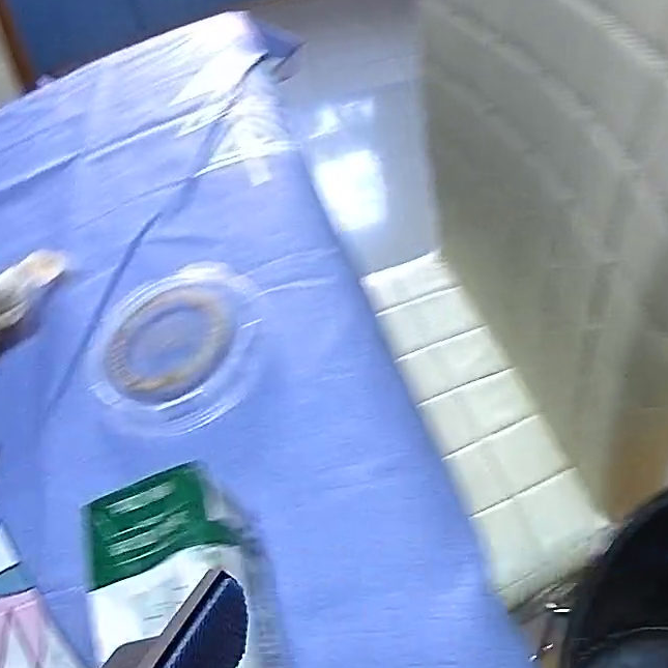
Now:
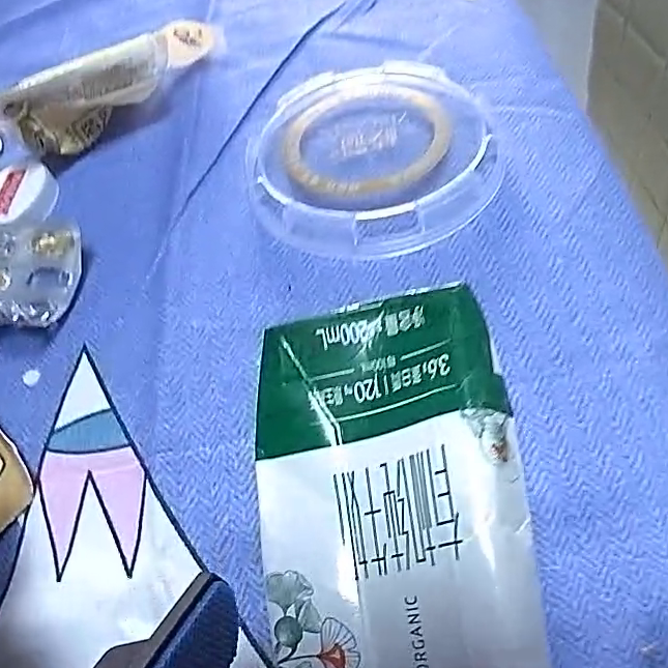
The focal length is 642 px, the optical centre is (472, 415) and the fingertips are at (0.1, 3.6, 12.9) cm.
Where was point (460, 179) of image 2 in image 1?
[233, 362]
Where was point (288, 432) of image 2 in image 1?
[107, 571]
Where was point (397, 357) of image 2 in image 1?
[156, 517]
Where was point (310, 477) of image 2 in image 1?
[119, 599]
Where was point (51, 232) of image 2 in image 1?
out of view
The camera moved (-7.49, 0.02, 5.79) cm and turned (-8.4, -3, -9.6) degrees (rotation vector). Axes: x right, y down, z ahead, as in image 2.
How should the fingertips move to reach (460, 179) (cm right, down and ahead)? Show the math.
Match in image 1: (233, 362)
Lens distortion: too large to triangulate
Depth by eye ≈ 19.3 cm
Right of the camera ≈ -0.4 cm
Down from the camera ≈ -7.5 cm
From the fingertips = (right, down, depth) − fingertips = (-0.4, -7.5, 19.3) − (0.1, 3.6, 12.9) = (-0.5, -11.1, 6.4) cm
Would closing now pinch that exact spot? no
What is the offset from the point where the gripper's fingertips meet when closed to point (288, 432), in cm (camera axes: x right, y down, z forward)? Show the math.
Match in image 1: (107, 571)
Lens distortion: too large to triangulate
Depth by eye ≈ 13.0 cm
Right of the camera = (x − centre x) × depth / focal length = (288 − 472) × 13.0 / 642 = -3.7 cm
Down from the camera = (y − centre y) × depth / focal length = (432 − 415) × 13.0 / 642 = 0.3 cm
From the fingertips = (right, down, depth) − fingertips = (-3.7, 0.3, 13.0) − (0.1, 3.6, 12.9) = (-3.8, -3.3, 0.1) cm
Would closing now pinch that exact spot? no
